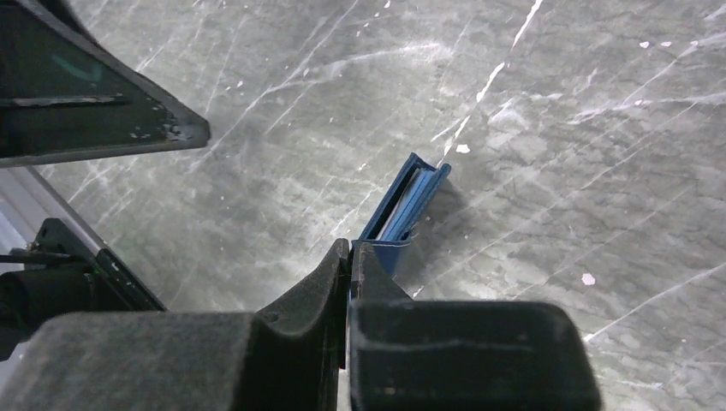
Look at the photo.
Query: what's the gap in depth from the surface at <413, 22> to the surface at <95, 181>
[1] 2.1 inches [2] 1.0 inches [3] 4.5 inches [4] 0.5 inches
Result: 3
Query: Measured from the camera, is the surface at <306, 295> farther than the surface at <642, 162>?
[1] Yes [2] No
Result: 2
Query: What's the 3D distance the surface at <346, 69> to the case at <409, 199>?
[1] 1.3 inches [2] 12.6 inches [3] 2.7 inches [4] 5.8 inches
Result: 4
